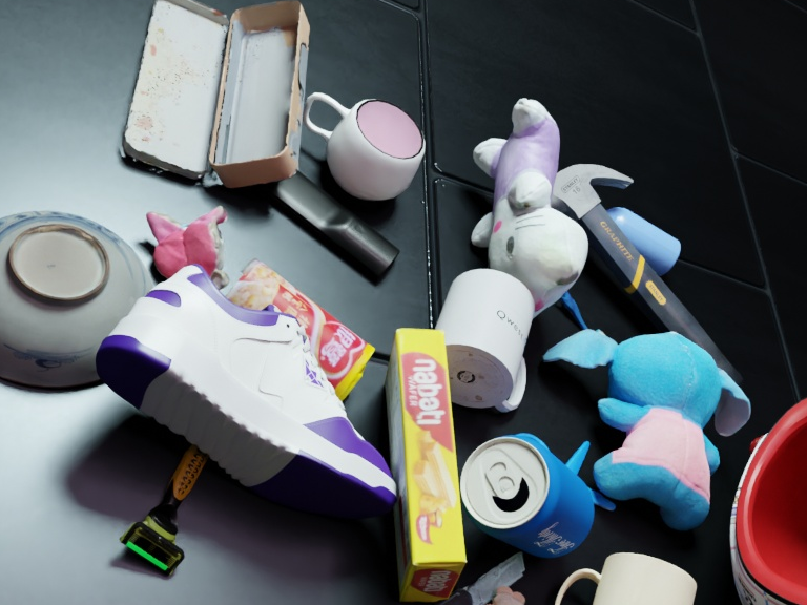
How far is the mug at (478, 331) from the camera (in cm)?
88.8
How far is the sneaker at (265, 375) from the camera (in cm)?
71.1
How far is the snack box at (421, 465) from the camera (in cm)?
76.5
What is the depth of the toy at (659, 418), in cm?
94.6
